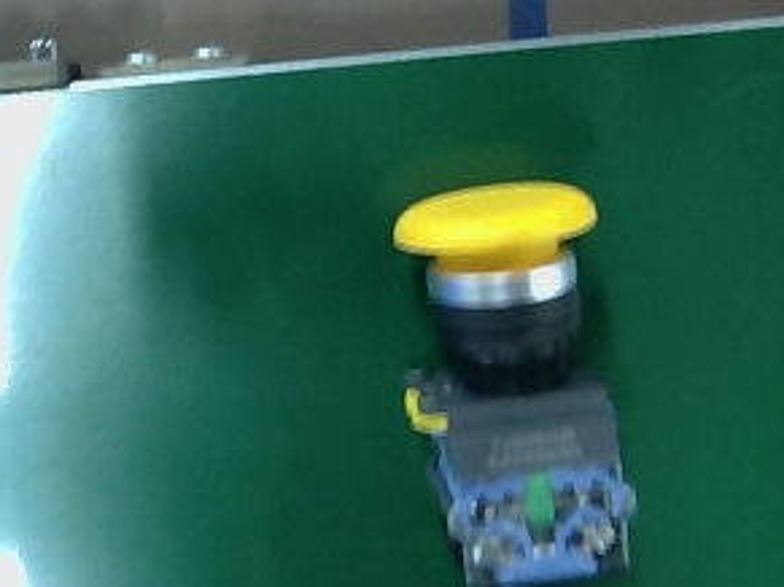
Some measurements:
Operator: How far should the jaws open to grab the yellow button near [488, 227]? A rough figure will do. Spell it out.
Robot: Two centimetres
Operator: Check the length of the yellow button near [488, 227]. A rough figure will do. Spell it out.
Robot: Four centimetres
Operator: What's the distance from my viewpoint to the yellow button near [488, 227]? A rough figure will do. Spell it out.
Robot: Twenty-six centimetres
